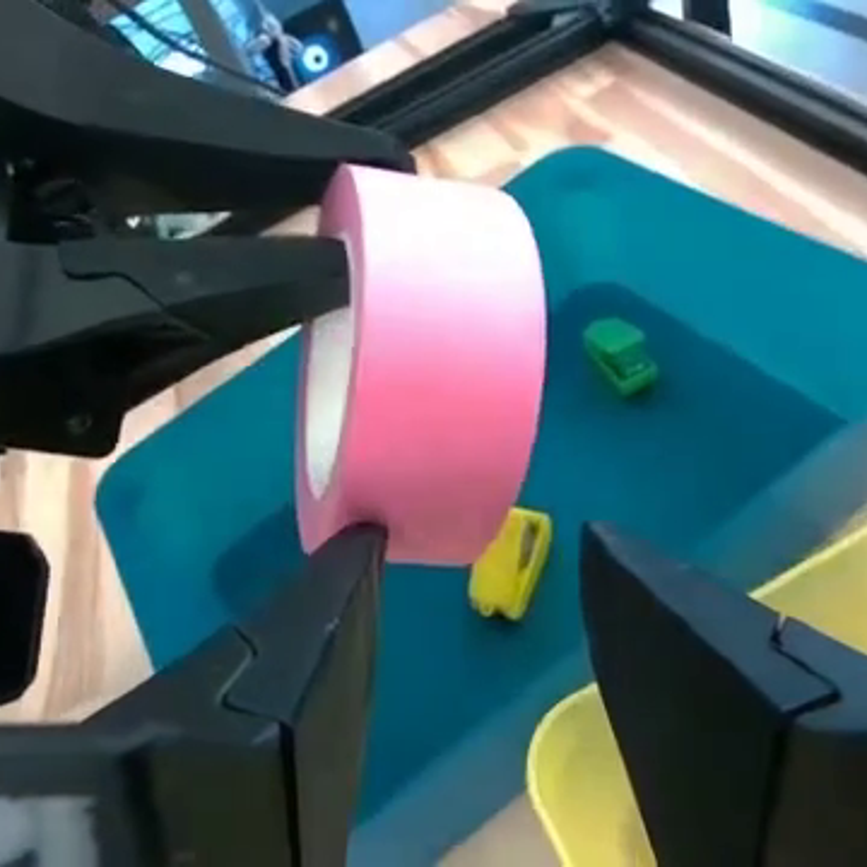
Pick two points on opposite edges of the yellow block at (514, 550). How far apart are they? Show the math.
Real size ≈ 4.3 cm
Edge pixels: (488, 618), (531, 508)
Size in the image = √((531 - 488)² + (618 - 508)²) = 118 px
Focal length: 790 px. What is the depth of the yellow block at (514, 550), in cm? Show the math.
Depth = focal length × real size / size in the image = 790 × 4.3 / 118 = 28.8 cm
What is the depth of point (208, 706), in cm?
6.0
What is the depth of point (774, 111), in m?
0.42
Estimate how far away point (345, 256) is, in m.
0.12
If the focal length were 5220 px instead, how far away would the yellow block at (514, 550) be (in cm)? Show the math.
Depth = focal length × real size / size in the image = 5220 × 4.3 / 118 = 190.2 cm
